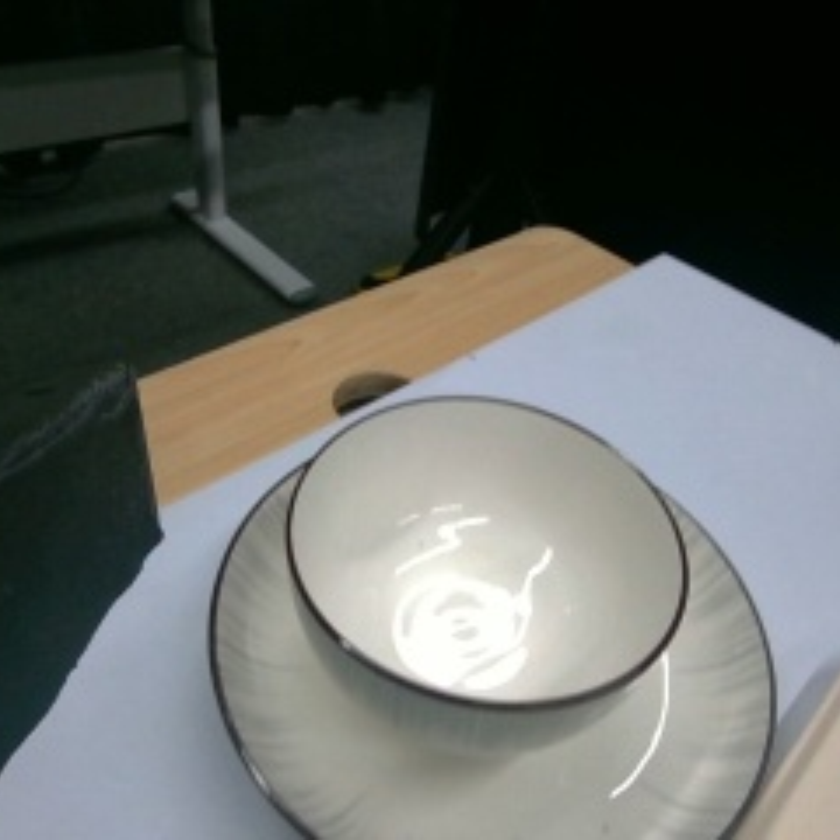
Quick one: depth of the bowl (inches)? A rough figure will do. Answer in JSON. Answer: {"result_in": 11}
Do you know how wide the bowl is (inches)? A rough figure will do. Answer in JSON. Answer: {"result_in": 4}
